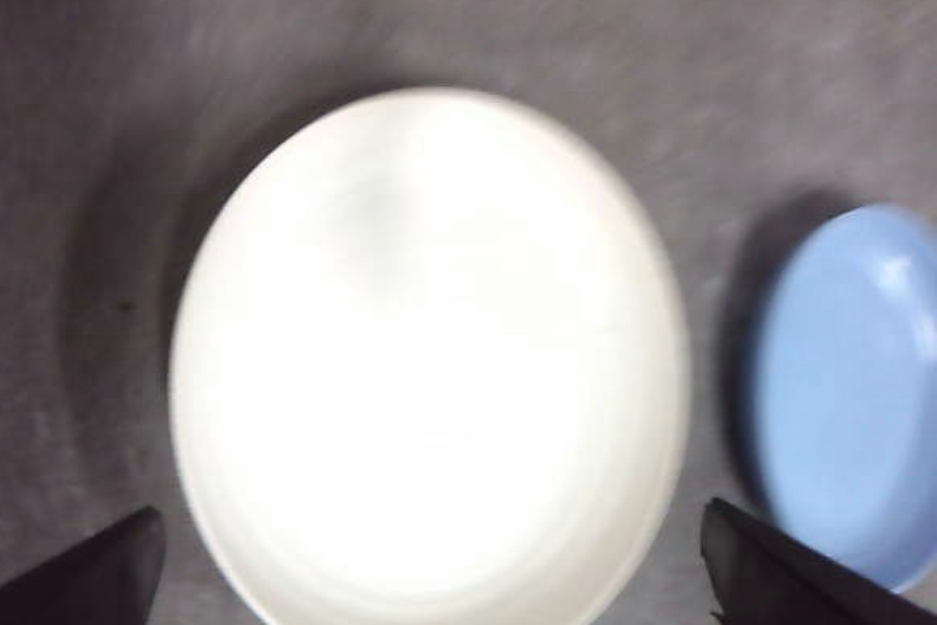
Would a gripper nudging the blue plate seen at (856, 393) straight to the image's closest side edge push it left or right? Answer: right
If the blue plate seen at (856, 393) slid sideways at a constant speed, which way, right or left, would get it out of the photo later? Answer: left
